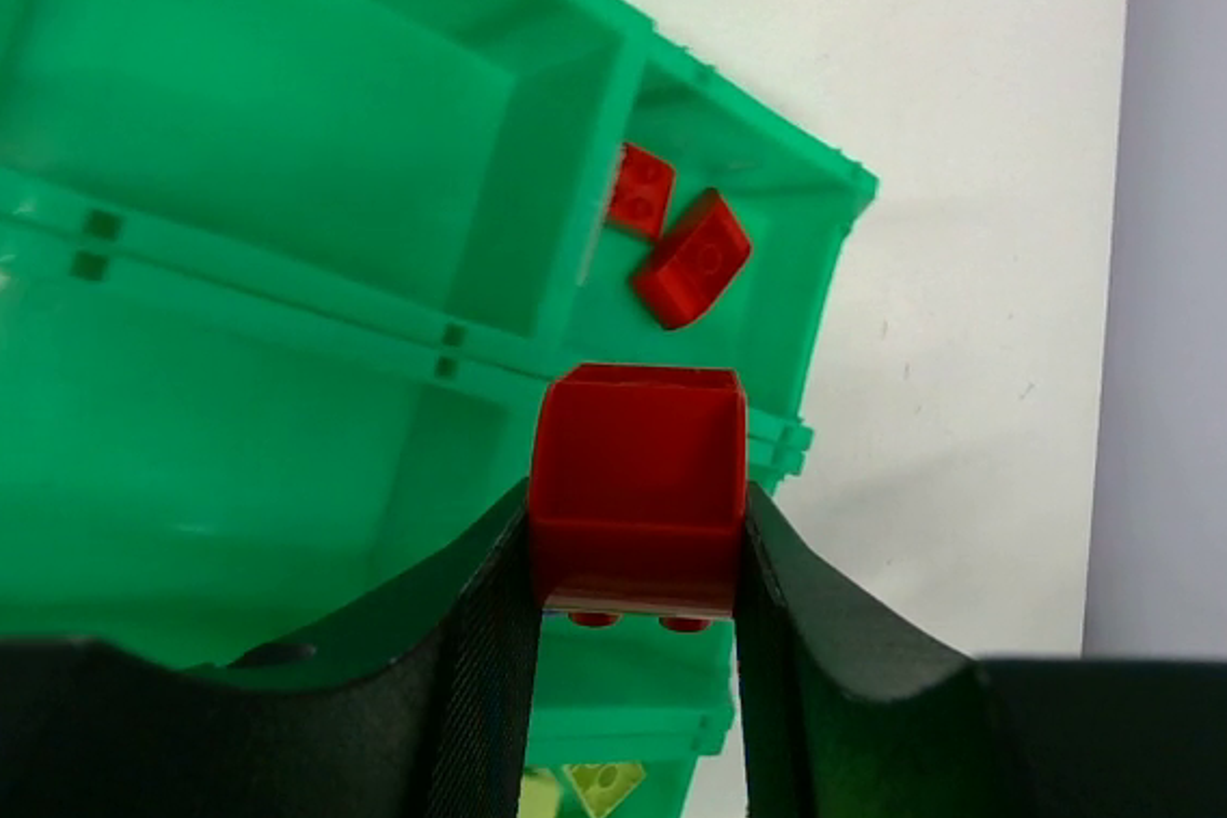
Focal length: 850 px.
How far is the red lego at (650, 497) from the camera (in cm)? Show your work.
Actual size ≈ 3.1 cm
Edge pixels: (530, 491), (746, 503)
Apparent size = √((746 - 530)² + (503 - 491)²) = 216 px
Depth = focal length × actual size / apparent size = 850 × 3.1 / 216 = 12.2 cm
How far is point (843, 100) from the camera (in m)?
0.45
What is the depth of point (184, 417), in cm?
26.9
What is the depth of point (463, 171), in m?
0.31
